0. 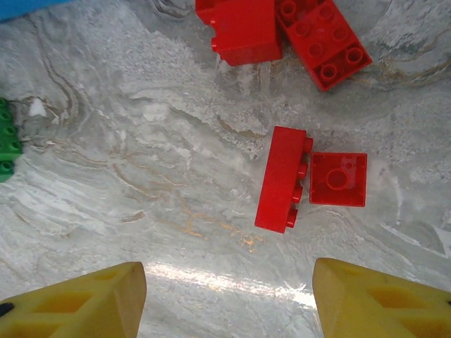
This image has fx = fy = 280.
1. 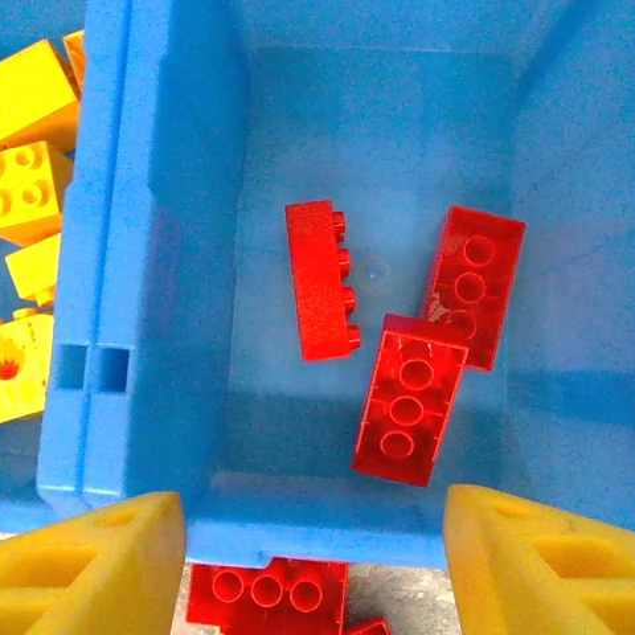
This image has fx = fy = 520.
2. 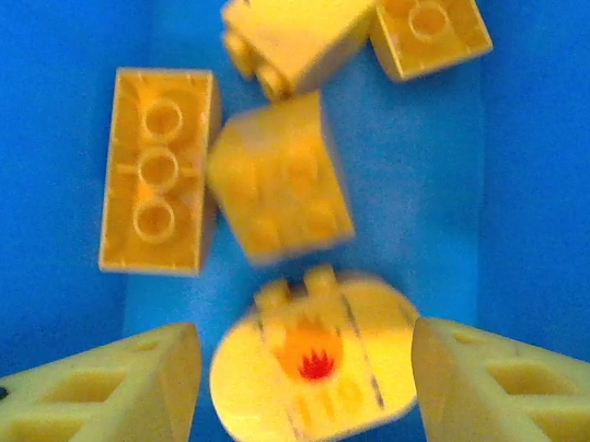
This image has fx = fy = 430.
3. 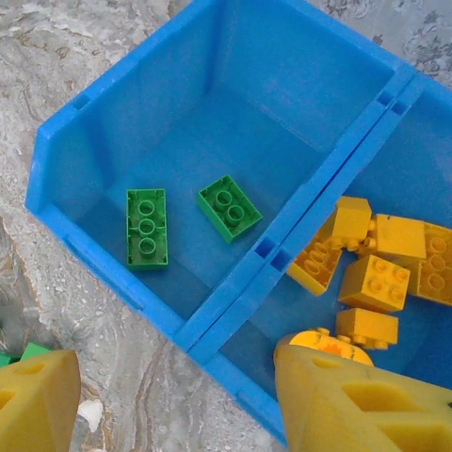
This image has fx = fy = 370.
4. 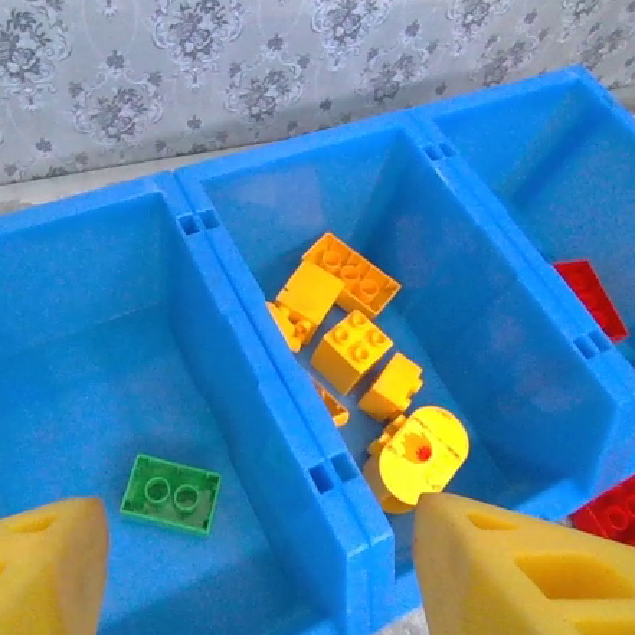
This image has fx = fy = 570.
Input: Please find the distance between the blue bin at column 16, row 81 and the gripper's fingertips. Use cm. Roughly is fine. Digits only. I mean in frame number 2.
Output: 9
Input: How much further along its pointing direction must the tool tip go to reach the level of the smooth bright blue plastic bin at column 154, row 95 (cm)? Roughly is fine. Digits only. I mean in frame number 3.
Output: 23
